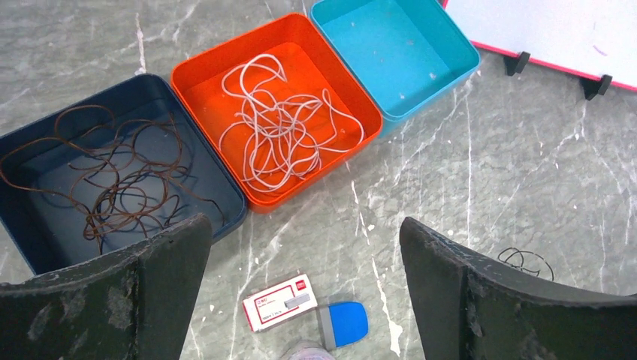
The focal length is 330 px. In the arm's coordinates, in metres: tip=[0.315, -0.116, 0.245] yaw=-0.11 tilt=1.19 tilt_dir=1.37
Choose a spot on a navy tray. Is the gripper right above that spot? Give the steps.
Navy tray: at (43, 221)
Spot straight below the gripper: (264, 255)
Error right in the image ~ -0.227 m
Error up in the image ~ 0.025 m
Image right, in the arm's axes = (cos(yaw), sin(yaw)) = (cos(-0.11), sin(-0.11)) = (0.994, -0.110)
Image up, in the arm's axes = (-sin(yaw), cos(yaw)) = (0.110, 0.994)
Move = error right * image right + error up * image up = -0.227 * (0.994, -0.110) + 0.025 * (0.110, 0.994) = (-0.223, 0.050) m
New position = tip + move = (0.315, -0.116) + (-0.223, 0.050) = (0.092, -0.066) m
Length of the move = sqrt((-0.223)**2 + 0.050**2) = 0.229 m
Lined up (within 0.02 m)? 0.229 >= 0.02, so no
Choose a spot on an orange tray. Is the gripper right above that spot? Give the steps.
Orange tray: at (288, 37)
Spot straight below the gripper: (264, 255)
Error right in the image ~ 0.013 m
Error up in the image ~ 0.286 m
Image right, in the arm's axes = (cos(yaw), sin(yaw)) = (cos(-0.11), sin(-0.11)) = (0.994, -0.110)
Image up, in the arm's axes = (-sin(yaw), cos(yaw)) = (0.110, 0.994)
Move = error right * image right + error up * image up = 0.013 * (0.994, -0.110) + 0.286 * (0.110, 0.994) = (0.044, 0.283) m
New position = tip + move = (0.315, -0.116) + (0.044, 0.283) = (0.359, 0.167) m
Length of the move = sqrt(0.044**2 + 0.283**2) = 0.286 m
Lined up (within 0.02 m)? 0.286 >= 0.02, so no
